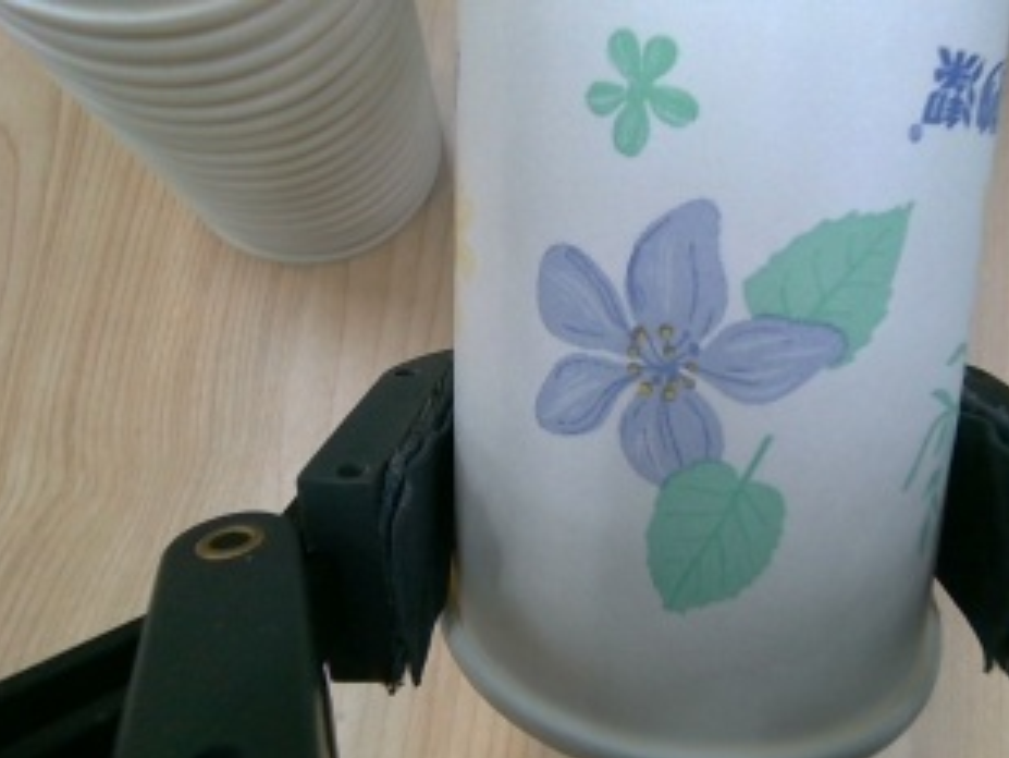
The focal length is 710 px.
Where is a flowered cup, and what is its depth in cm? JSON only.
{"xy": [726, 151], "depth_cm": 4.9}
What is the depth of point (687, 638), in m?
0.058
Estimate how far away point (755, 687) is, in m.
0.059
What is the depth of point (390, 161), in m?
0.170
